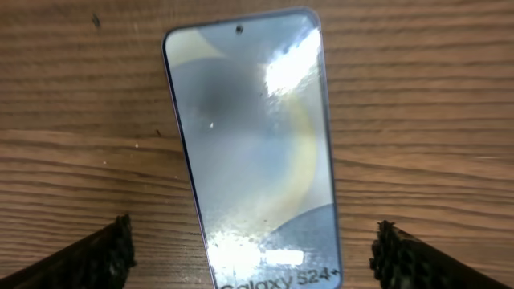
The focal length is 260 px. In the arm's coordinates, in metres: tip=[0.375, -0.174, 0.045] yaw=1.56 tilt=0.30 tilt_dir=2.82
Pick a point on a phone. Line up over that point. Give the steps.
Phone: at (257, 152)
Going straight down, the gripper lands at: (247, 194)
Offset right in the image ≈ 0.005 m
Offset up in the image ≈ 0.022 m
Image right, in the arm's axes = (cos(yaw), sin(yaw)) = (cos(1.56), sin(1.56)) = (0.011, 1.000)
Image up, in the arm's axes = (-sin(yaw), cos(yaw)) = (-1.000, 0.011)
Move = offset right × image right + offset up × image up = 0.005 × (0.011, 1.000) + 0.022 × (-1.000, 0.011) = (-0.022, 0.005) m
Goal = tip + move = (0.375, -0.174) + (-0.022, 0.005) = (0.353, -0.169) m
Length of the move = √((-0.022)² + 0.005²) = 0.023 m
Lined up before the move (within 0.02 m)? 0.023 ≥ 0.02, so no
